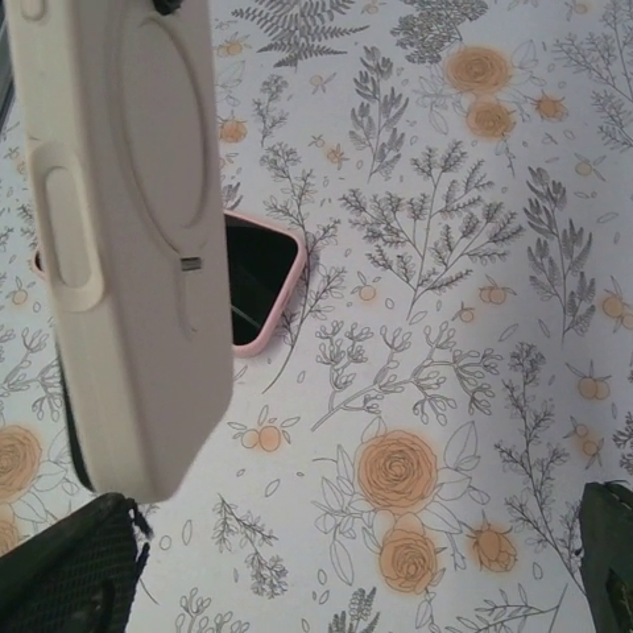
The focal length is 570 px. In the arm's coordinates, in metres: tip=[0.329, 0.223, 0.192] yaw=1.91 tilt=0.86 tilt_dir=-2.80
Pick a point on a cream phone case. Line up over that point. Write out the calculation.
Cream phone case: at (111, 58)
Going straight down, the gripper lands at: (372, 553)
Gap right in the picture ≈ -0.042 m
Gap up in the picture ≈ 0.072 m
Picture right, in the arm's axes = (cos(yaw), sin(yaw)) = (cos(1.91), sin(1.91)) = (-0.333, 0.943)
Picture up, in the arm's axes = (-sin(yaw), cos(yaw)) = (-0.943, -0.333)
Move = gap right × picture right + gap up × picture up = -0.042 × (-0.333, 0.943) + 0.072 × (-0.943, -0.333) = (-0.054, -0.064) m
New position = tip + move = (0.329, 0.223) + (-0.054, -0.064) = (0.275, 0.159) m
Distance to move = √((-0.054)² + (-0.064)²) = 0.084 m
Lined up already (within 0.02 m)? 0.084 ≥ 0.02, so no
